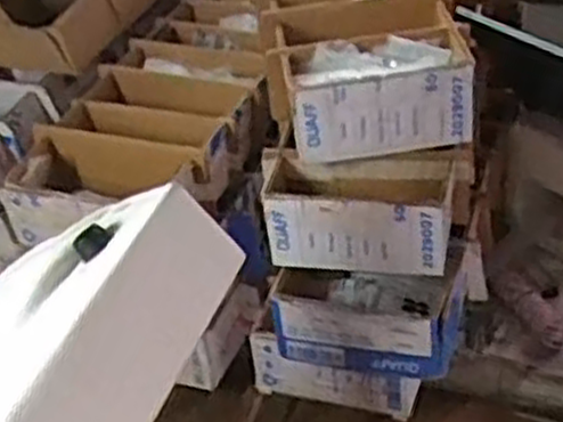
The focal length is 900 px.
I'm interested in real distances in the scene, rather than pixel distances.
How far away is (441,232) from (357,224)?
7.0cm

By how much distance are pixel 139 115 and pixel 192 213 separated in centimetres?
57.5

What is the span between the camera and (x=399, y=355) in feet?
2.51

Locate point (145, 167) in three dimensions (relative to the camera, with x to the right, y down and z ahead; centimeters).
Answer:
(-12.2, -4.0, 83.1)

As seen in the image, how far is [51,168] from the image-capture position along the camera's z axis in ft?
2.91

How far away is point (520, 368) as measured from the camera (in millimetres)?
872

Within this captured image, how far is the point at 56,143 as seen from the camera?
2.879ft

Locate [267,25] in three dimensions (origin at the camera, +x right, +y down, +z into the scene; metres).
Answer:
(-0.013, -0.176, 0.865)

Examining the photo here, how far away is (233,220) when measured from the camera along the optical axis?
0.88m

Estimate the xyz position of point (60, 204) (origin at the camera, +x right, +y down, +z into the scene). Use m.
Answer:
(-0.190, -0.005, 0.804)

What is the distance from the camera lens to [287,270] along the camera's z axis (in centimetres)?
81.9

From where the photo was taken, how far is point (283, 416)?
0.88 m

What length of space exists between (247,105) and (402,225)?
0.763ft

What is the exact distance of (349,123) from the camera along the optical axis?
751 mm

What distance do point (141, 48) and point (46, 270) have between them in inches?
27.47

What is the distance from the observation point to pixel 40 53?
96.4 centimetres
